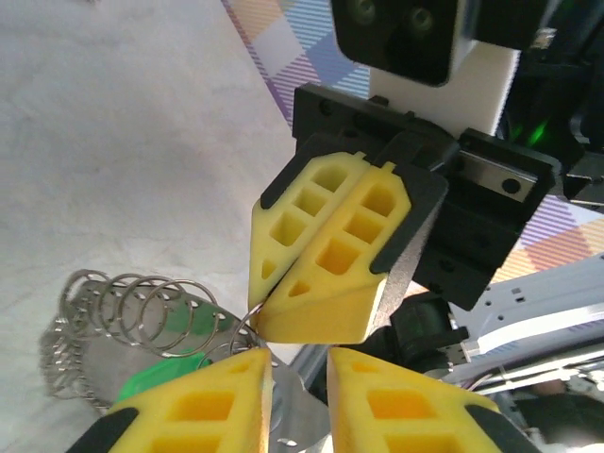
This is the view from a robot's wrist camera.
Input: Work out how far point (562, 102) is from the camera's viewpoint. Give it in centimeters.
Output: 18.6 cm
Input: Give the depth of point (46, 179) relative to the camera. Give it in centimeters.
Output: 25.3 cm
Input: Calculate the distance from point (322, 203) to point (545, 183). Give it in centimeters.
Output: 7.7 cm
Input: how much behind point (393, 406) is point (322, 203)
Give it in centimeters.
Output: 4.9 cm
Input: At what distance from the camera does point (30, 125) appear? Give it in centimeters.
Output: 26.0 cm
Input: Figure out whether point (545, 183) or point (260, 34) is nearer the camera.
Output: point (545, 183)
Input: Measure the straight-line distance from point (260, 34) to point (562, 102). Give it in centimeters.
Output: 70.0 cm
